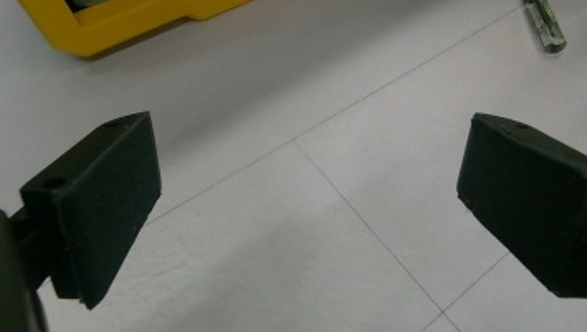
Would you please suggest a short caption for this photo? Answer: Open gripper over a pale, lined surface
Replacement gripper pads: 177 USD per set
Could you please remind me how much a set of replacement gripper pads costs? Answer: A set of replacement gripper pads costs 177 USD.
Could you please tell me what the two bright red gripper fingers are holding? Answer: The gripper fingers are actually black, and there is nothing between them but the pale surface beyond.
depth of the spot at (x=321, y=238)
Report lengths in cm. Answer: 14.4 centimetres
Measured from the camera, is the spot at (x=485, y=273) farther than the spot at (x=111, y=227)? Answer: Yes
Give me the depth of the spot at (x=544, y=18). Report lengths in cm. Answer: 20.4 centimetres
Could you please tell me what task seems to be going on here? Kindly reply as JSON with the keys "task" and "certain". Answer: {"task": "unclear; an open gripper is over a pale surface, perhaps about to pick something up", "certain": false}
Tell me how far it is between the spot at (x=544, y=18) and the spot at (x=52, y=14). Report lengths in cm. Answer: 25.7 centimetres
